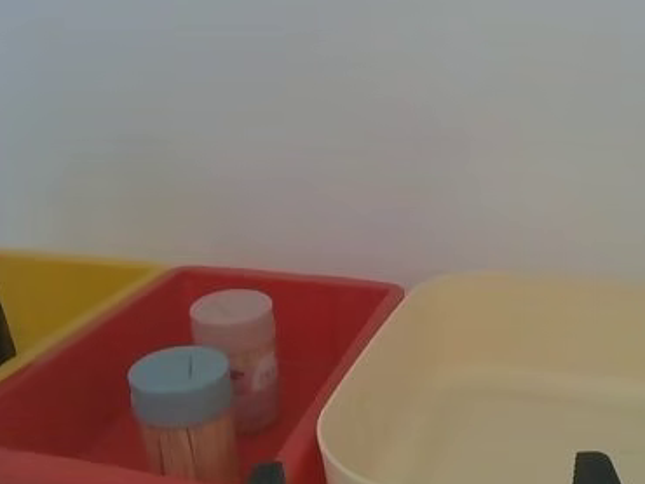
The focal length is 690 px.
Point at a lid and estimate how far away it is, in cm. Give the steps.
Pixel: (178, 383)
Opposite edges: (132, 394), (228, 379)
Size in pixels = √((228 - 132)² + (394 - 379)²) = 97 px
Actual size ≈ 4.5 cm
Distance from the camera = focal length · actual size / size in pixels = 690 · 4.5 / 97 = 32.0 cm
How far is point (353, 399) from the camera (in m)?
0.340
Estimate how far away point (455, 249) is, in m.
0.516
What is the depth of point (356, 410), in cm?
34.8
